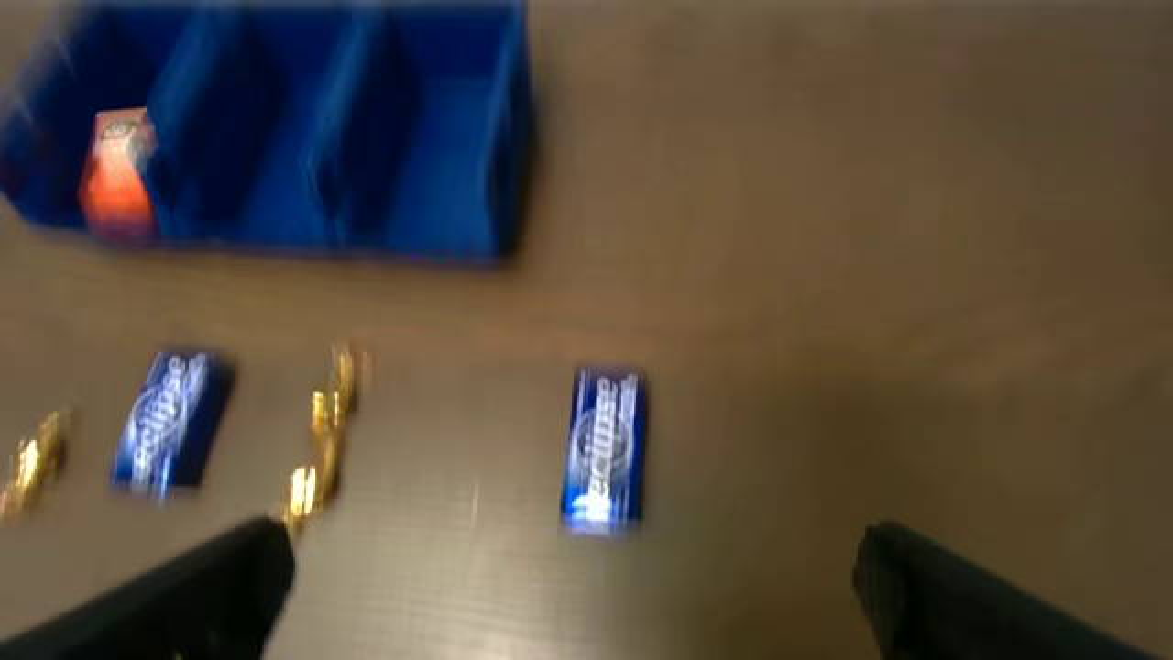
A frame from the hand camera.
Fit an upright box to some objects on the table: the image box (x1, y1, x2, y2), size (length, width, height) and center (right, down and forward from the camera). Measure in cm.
1. blue candy packet: [112, 350, 233, 495]; [7.8, 4.0, 2.5]; [-22.7, 5.2, 33.2] cm

